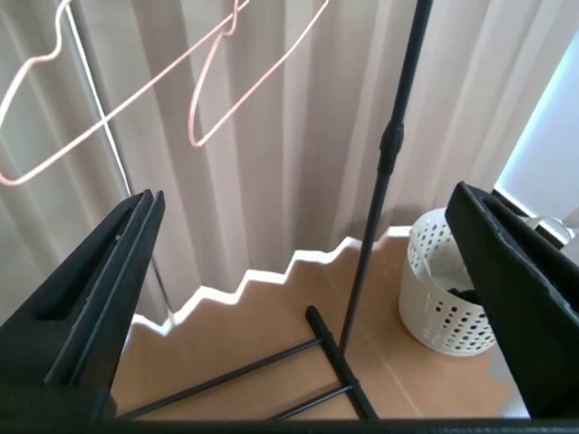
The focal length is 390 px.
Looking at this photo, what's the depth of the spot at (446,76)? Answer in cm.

Approximately 113.4 cm.

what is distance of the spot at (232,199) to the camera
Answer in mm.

Approximately 1121 mm.

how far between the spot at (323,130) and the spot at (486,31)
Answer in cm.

Approximately 51.7 cm.

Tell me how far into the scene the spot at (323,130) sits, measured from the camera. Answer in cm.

Approximately 110.8 cm.

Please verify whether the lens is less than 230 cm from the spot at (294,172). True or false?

True.

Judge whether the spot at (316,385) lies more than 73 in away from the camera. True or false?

False.

